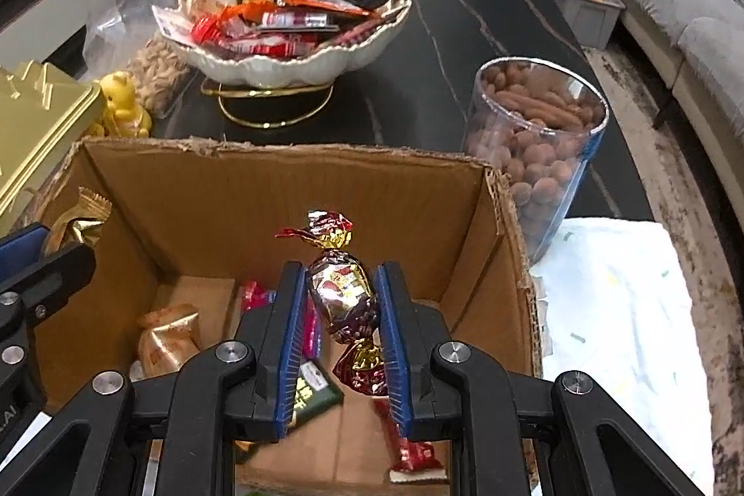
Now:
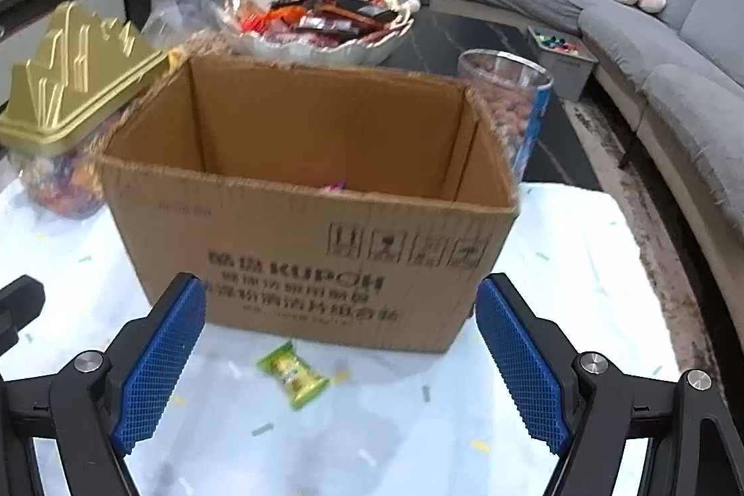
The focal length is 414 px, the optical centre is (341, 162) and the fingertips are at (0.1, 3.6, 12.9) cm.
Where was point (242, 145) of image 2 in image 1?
[180, 234]
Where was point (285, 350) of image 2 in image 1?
out of view
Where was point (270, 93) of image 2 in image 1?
[192, 182]
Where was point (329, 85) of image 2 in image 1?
[271, 171]
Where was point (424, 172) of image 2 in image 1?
[420, 263]
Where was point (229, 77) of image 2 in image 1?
[137, 164]
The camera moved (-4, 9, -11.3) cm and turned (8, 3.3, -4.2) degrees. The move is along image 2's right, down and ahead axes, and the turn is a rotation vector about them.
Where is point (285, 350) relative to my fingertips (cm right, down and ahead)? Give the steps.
Match in image 1: out of view, so can't triangulate
Depth by eye ≈ 26.1 cm
Right of the camera ≈ -3.8 cm
Down from the camera ≈ 12.9 cm
Offset = (right, down, depth) - fingertips = (-3.8, 12.9, 26.1) - (0.1, 3.6, 12.9) = (-3.9, 9.3, 13.2) cm
Between the fingers? no
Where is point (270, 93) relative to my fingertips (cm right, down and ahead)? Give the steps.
Match in image 1: (192, 182)
Lens distortion: small
Corrected for the turn = (192, 182) rotated by (-8, -3.3, 4.2) degrees = (159, 229)
Disparity in y = 229 - 93 = 136 px
Pixels from centre = 229 - 162 = 67 px
Depth = (focal length × move down - pixels from centre × move ahead) / disparity = (414 × 9 - 67 × (-11.3)) / 136 = (3726 - (-757.1)) / 136 = 4483.1 / 136 = 33.0 cm
Right of the camera ≈ -5.8 cm
Down from the camera ≈ -5.6 cm
Offset = (right, down, depth) - fingertips = (-5.8, -5.6, 33.0) - (0.1, 3.6, 12.9) = (-5.9, -9.2, 20.1) cm
Between the fingers? no
